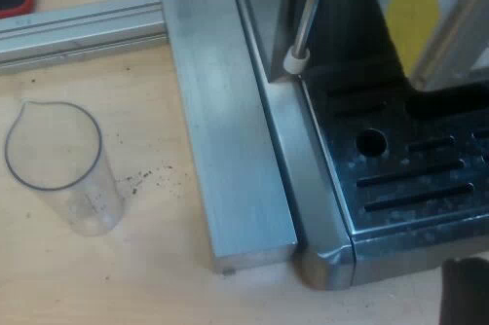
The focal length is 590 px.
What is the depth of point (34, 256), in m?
0.410
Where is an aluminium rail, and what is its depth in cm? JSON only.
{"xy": [12, 38], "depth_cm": 44.6}
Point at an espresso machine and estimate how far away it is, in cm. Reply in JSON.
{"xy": [323, 247], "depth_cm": 34.7}
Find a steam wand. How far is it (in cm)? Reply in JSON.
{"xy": [304, 23], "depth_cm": 32.3}
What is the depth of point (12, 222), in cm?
42.0
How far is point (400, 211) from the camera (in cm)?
34.9
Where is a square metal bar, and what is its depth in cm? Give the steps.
Position in the image: (231, 140)
Endpoints: (182, 99), (256, 84)
Size in pixels = sqrt((256 - 182)^2 + (99 - 84)^2) = 76 px
Real size: about 5.0 cm
Distance = focal length * real size / size in pixels = 590 * 5.0 / 76 = 38.8 cm
